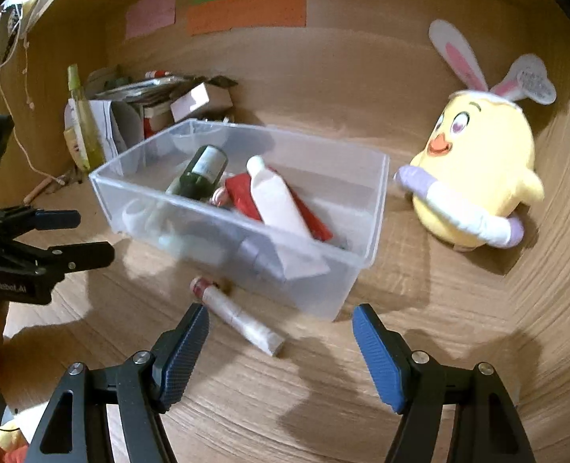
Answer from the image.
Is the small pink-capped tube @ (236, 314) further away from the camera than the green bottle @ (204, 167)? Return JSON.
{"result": false}
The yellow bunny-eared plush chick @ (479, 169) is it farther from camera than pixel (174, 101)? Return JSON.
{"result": false}
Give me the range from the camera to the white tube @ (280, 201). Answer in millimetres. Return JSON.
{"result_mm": 209}
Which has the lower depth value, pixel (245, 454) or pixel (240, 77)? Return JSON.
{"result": "pixel (245, 454)"}
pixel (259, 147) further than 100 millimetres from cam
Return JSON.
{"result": true}
